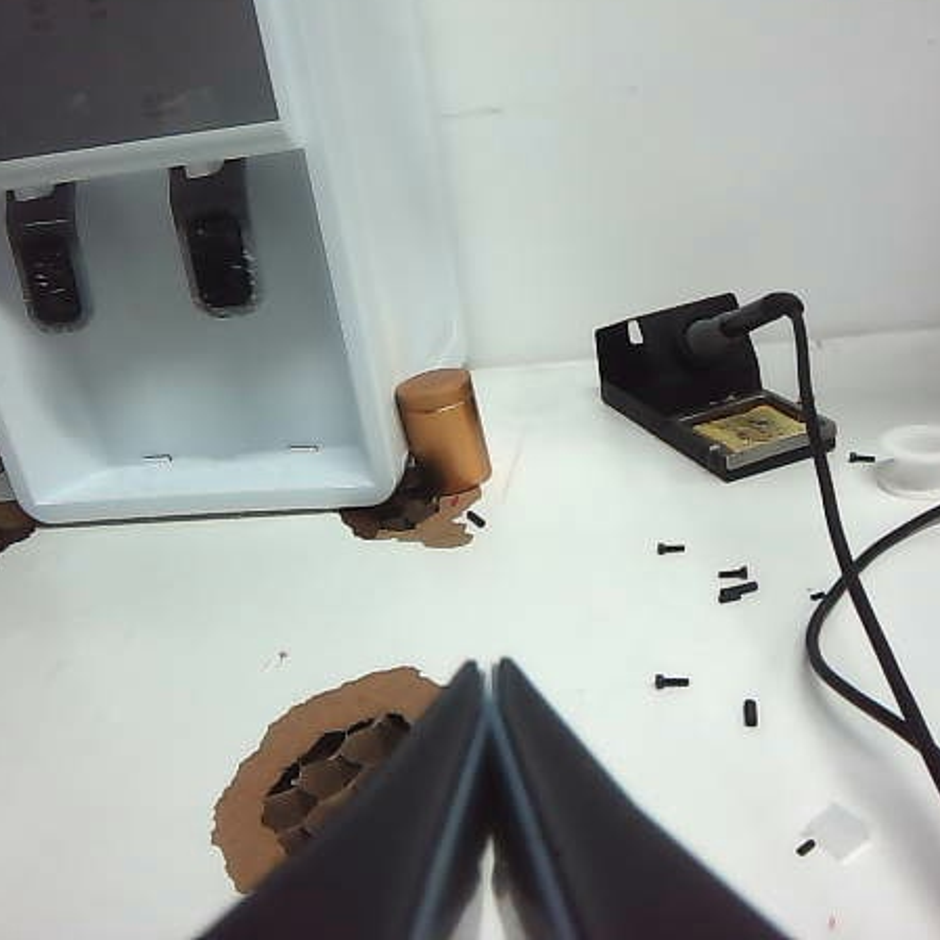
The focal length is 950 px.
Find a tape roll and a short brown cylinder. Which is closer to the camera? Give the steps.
Tape roll: pixel (922, 459), depth ≈ 48.5 cm
Short brown cylinder: pixel (438, 400), depth ≈ 55.2 cm
Depths: 48.5 < 55.2
Closer to the camera: tape roll
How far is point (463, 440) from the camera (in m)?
0.565
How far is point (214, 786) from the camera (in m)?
0.371
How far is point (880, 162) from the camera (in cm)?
67.3
